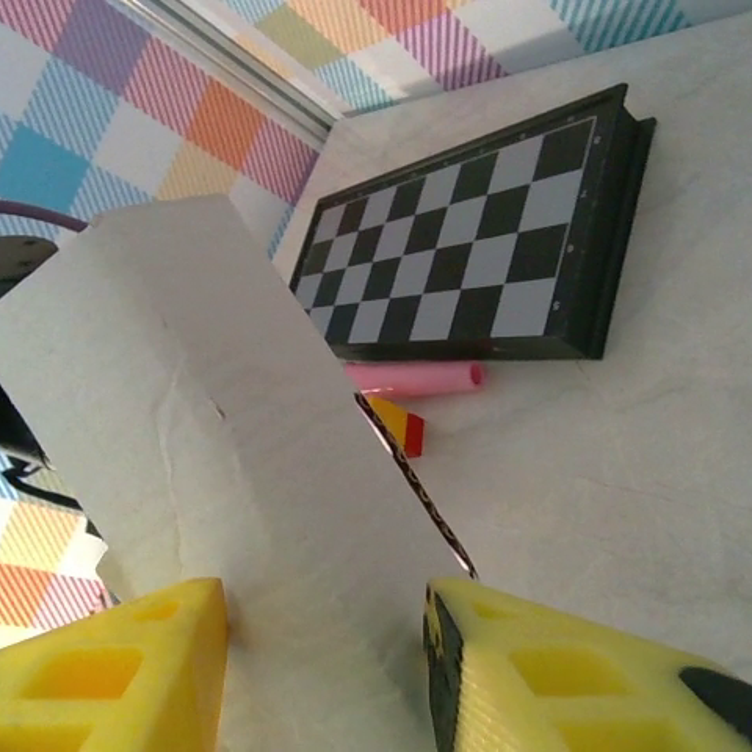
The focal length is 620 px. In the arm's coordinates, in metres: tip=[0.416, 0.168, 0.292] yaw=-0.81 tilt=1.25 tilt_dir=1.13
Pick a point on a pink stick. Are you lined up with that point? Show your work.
Pink stick: pixel (381, 379)
Going straight down, the gripper lands at: (323, 610)
Gap right in the picture ≈ -0.197 m, ignoring height (the point only appears right of the landing spot because of the viewpoint)
Gap up in the picture ≈ 0.269 m
Picture right, in the arm's axes = (cos(yaw), sin(yaw)) = (cos(-0.81), sin(-0.81)) = (0.689, -0.724)
Picture up, in the arm's axes = (-sin(yaw), cos(yaw)) = (0.724, 0.689)
Move = gap right · picture right + gap up · picture up = -0.197 · (0.689, -0.724) + 0.269 · (0.724, 0.689) = (0.059, 0.328) m
Target = tip + move = (0.416, 0.168) + (0.059, 0.328) = (0.475, 0.496) m
Distance to move = √(0.059² + 0.328²) = 0.333 m
Lined up (within 0.02 m)? 0.333 ≥ 0.02, so no
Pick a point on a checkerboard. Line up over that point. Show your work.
Checkerboard: pixel (480, 251)
Going straight down, the gripper lands at: (323, 610)
Gap right in the picture ≈ -0.080 m, ignoring height (the point only appears right of the landing spot because of the viewpoint)
Gap up in the picture ≈ 0.316 m
Picture right, in the arm's axes = (cos(yaw), sin(yaw)) = (cos(-0.81), sin(-0.81)) = (0.689, -0.724)
Picture up, in the arm's axes = (-sin(yaw), cos(yaw)) = (0.724, 0.689)
Move = gap right · picture right + gap up · picture up = -0.080 · (0.689, -0.724) + 0.316 · (0.724, 0.689) = (0.174, 0.276) m
Target = tip + move = (0.416, 0.168) + (0.174, 0.276) = (0.590, 0.444) m
Distance to move = √(0.174² + 0.276²) = 0.326 m
Lined up before the move (within 0.02 m)? 0.326 ≥ 0.02, so no
